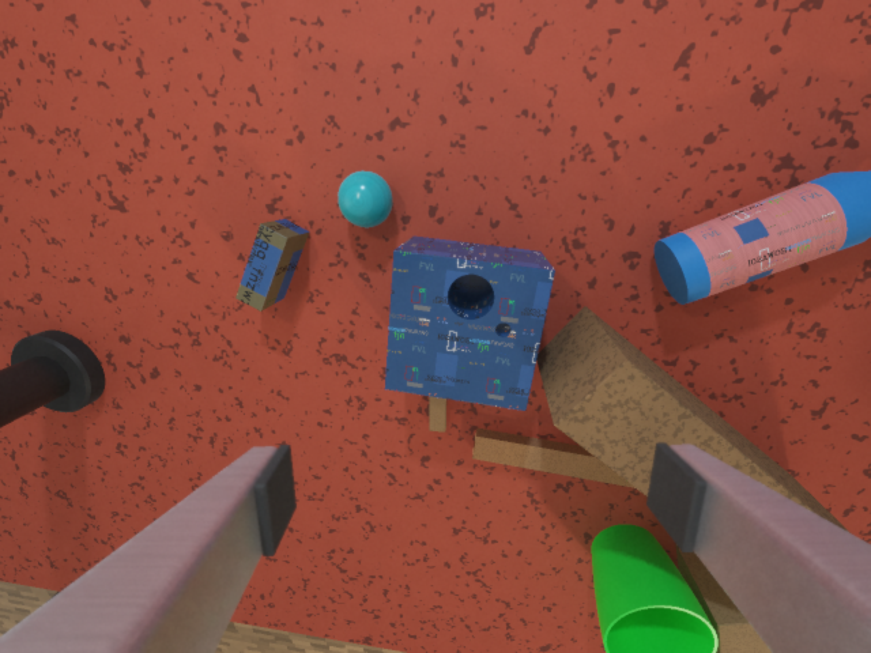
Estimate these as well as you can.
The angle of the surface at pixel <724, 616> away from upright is 1 degree.
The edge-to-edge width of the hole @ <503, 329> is 1.1 cm.
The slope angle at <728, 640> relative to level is 0 degrees.
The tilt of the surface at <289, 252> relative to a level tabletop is 89 degrees.
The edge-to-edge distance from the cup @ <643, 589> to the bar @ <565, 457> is 5.4 cm.
